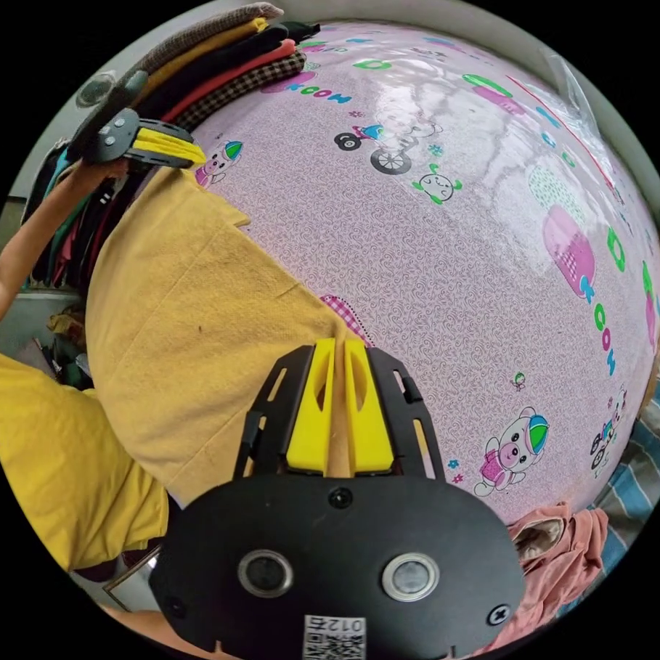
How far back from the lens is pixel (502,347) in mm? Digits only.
200
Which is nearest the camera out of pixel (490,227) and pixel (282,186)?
pixel (490,227)
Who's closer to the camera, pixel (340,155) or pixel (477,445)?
pixel (477,445)
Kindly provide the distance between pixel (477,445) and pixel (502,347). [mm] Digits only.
136
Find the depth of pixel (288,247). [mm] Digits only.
260
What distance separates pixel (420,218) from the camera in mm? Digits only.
224
